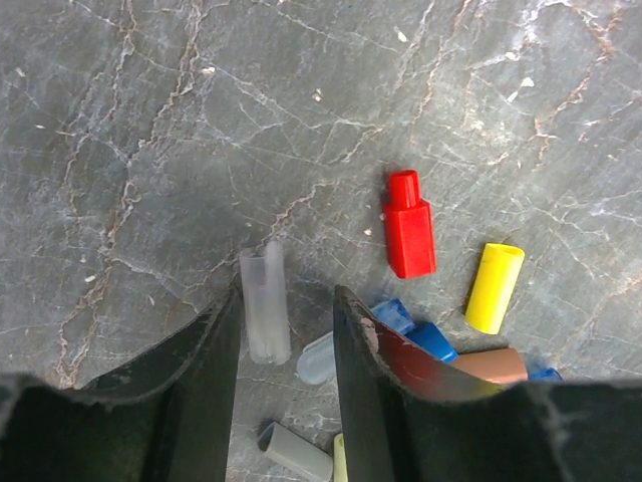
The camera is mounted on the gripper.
Measure the straight-line distance from the surface at (591, 61) to the surface at (35, 441). Roughly is fine. Answer in a sentence.
Answer:
A straight line from the surface at (591, 61) to the surface at (35, 441) would be 17 centimeters long.
What's the distance from my viewpoint to the surface at (513, 163)? Roughly is fine. Answer in a sentence.
Answer:
In camera coordinates, the surface at (513, 163) has a depth of 15 centimeters.
I want to know how far the surface at (428, 299) is from the camera. Roughly is fine. Answer in a sentence.
Answer:
Looking through the camera, the surface at (428, 299) is about 16 centimeters away.
Is the surface at (20, 308) nearer to the camera than the surface at (35, 441), or the other way round? Answer in a sentence.
Answer:
Between the surface at (35, 441) and the surface at (20, 308), the one closer to the camera is the surface at (35, 441).
Estimate how far the surface at (513, 163) lies from the surface at (508, 302) in the physical scene. Roughly is fine. Answer in a sentence.
Answer:
The straight-line distance between the surface at (508, 302) and the surface at (513, 163) is 5 centimeters.
Checking: how far is the surface at (591, 61) from my camera right now? Roughly is fine. Answer in a sentence.
Answer:
The estimated depth of the surface at (591, 61) from the camera is 14 centimeters.
